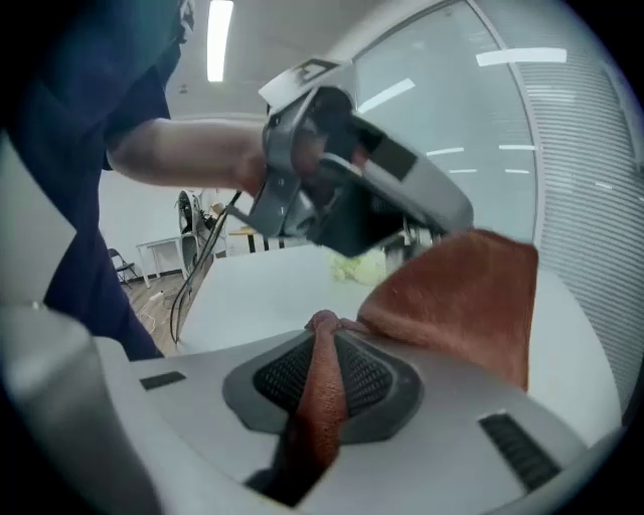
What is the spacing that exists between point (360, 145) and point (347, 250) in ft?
0.302

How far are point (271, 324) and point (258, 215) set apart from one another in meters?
0.181

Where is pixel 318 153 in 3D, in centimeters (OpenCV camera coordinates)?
(-0.5, -8.0, 10.6)

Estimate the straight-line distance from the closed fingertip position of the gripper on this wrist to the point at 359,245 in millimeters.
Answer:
80

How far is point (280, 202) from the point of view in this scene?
114mm

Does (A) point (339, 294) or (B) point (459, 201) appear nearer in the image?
(B) point (459, 201)

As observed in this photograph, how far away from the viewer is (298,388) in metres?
0.063

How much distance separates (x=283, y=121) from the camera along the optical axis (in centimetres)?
8.9

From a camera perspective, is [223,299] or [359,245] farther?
[223,299]

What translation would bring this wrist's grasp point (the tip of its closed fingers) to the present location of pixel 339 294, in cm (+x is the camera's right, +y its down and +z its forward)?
(3.7, 2.7, 20.0)

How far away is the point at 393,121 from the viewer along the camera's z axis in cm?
217.5

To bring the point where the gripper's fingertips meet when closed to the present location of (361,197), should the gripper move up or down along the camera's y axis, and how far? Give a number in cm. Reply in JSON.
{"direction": "up", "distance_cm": 10.2}

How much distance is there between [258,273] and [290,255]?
0.595 feet

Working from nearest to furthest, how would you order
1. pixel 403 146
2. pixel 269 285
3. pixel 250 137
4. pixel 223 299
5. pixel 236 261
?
pixel 403 146 → pixel 250 137 → pixel 223 299 → pixel 269 285 → pixel 236 261

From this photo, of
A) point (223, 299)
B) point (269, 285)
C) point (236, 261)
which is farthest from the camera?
point (236, 261)

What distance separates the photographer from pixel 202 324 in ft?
0.685

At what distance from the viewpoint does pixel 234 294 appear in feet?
1.025

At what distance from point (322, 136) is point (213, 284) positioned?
0.432m

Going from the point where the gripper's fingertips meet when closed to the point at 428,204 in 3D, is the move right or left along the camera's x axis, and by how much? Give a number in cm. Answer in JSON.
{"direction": "right", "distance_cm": 7.9}

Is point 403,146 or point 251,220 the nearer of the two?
point 403,146

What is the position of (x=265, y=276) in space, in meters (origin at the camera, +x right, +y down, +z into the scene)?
(-0.168, 0.058, 0.409)

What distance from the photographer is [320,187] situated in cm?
12.5

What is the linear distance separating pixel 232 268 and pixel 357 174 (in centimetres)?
51.9

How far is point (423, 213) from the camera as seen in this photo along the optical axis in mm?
95

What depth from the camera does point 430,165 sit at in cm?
8.4

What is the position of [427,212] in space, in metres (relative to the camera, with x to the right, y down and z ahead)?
(0.072, -0.030, 0.094)

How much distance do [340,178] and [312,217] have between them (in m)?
0.041
